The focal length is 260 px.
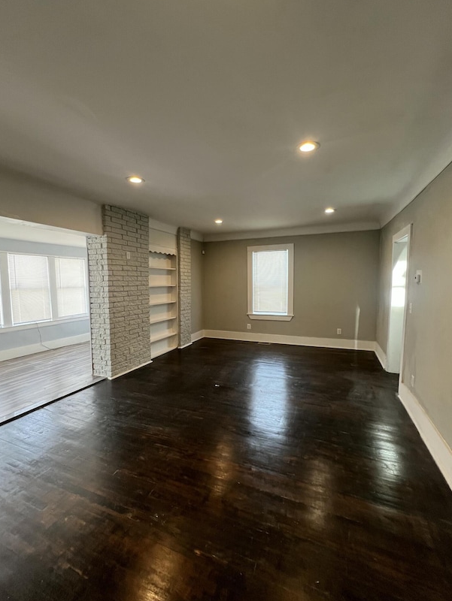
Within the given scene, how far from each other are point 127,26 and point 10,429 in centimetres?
343

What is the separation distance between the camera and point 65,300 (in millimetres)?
6484

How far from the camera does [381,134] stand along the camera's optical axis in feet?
6.66

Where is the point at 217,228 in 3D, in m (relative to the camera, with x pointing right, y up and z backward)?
(-0.19, 1.64, -5.94)

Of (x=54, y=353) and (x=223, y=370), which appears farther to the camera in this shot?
(x=54, y=353)

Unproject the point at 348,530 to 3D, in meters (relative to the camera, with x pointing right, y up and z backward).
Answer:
(0.73, -1.38, -1.57)

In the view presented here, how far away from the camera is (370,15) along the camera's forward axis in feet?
3.58

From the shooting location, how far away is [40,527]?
159 cm

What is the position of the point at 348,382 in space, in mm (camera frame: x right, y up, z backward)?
(1779, -1199, -3810)

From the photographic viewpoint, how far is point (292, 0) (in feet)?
3.38

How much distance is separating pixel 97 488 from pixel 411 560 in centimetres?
198

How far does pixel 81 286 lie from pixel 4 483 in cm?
563

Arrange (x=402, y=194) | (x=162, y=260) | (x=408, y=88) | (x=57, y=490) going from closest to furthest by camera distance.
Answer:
1. (x=408, y=88)
2. (x=57, y=490)
3. (x=402, y=194)
4. (x=162, y=260)

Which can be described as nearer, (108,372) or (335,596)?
(335,596)

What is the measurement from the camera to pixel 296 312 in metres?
6.12

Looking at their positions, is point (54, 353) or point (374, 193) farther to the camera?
point (54, 353)

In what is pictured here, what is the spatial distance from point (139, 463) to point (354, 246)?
17.9 ft

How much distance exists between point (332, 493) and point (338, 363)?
10.4 ft

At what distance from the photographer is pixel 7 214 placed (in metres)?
2.67

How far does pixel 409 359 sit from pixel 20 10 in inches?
161

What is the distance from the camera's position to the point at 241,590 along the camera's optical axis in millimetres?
1258

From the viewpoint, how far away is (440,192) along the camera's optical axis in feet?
7.68

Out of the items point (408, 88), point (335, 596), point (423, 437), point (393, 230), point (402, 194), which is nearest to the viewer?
point (335, 596)
